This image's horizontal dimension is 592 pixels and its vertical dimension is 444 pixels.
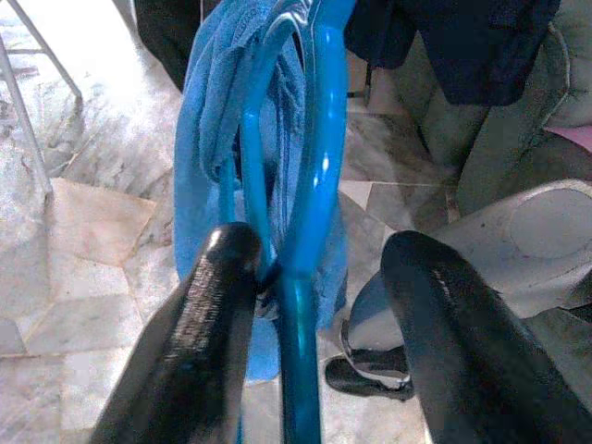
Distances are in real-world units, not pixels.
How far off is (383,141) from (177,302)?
1191 millimetres

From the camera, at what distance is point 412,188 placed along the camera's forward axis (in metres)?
1.09

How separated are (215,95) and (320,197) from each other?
0.10 meters

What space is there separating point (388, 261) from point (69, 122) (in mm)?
1319

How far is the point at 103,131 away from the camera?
44.94 inches

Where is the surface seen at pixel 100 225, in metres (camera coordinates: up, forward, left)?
(-0.011, 0.960, 0.504)

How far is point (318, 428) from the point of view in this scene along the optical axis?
7.9 centimetres

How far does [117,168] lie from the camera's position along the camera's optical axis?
106.4 centimetres

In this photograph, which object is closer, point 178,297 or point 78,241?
point 178,297

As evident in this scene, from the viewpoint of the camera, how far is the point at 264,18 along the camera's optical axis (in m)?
0.15

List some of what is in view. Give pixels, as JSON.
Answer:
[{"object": "hanger", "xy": [313, 139]}]

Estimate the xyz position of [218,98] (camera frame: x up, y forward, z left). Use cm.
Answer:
(5.3, 16.4, 3.4)

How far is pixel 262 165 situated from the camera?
0.497ft

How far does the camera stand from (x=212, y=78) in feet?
0.54

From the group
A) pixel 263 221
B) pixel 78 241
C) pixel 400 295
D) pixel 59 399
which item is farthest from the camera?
pixel 78 241

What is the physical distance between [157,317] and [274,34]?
10.5cm

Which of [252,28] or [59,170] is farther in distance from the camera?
[59,170]

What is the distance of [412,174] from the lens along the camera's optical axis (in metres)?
1.12
